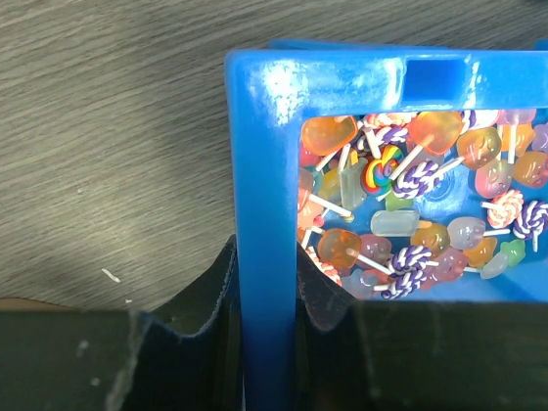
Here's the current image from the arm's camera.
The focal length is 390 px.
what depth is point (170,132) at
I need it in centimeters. The camera is 17.1 cm from point (170,132).
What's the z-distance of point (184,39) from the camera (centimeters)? 15.7 cm, roughly.
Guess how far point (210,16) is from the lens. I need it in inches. Depth: 6.1 in.
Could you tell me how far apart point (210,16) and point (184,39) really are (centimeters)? My estimate is 1.5 cm.
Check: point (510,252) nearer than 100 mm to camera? nope
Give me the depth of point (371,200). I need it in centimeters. About 20.0 cm from the camera.
